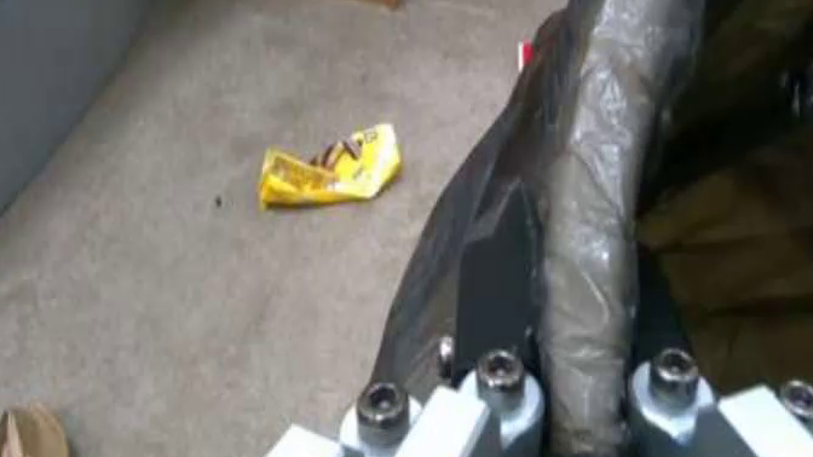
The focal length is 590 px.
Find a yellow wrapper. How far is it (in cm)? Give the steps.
Location: (356, 168)
Edge pixels: (261, 187), (399, 156)
Span in the image = sqrt((399 - 261)**2 + (187 - 156)**2) = 141 px
True span ~ 17.9 cm
Distance = focal length * true span / span in the image = 590 * 17.9 / 141 = 74.9 cm
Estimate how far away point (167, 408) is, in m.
0.570
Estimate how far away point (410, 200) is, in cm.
79.6
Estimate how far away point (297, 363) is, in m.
0.620
